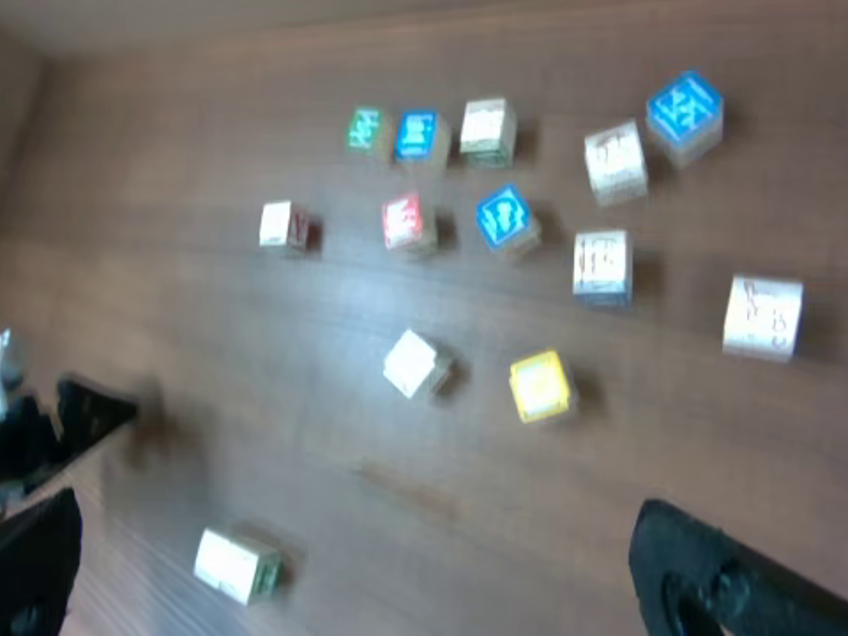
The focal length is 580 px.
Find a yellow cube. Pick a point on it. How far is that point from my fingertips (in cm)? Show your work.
Where the fingertips would meet: pixel (355, 526), depth ≈ 9.5 cm
Yellow cube: pixel (539, 387), depth ≈ 34.2 cm
Forward = object depth - fingertip depth = 34.2 - 9.5 = 24.7 cm
Right of the fingertips ≈ 10.9 cm
Down from the fingertips ≈ 0.8 cm
Distance = √(forward² + right² + down²) = √(24.7² + 10.9² + 0.8²) = 27.0 cm
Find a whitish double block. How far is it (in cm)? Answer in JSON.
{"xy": [241, 566], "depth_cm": 42.7}
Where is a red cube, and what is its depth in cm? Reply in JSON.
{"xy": [407, 219], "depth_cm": 42.2}
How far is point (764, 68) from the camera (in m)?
0.34
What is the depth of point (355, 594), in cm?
40.7
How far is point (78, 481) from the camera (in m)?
0.60
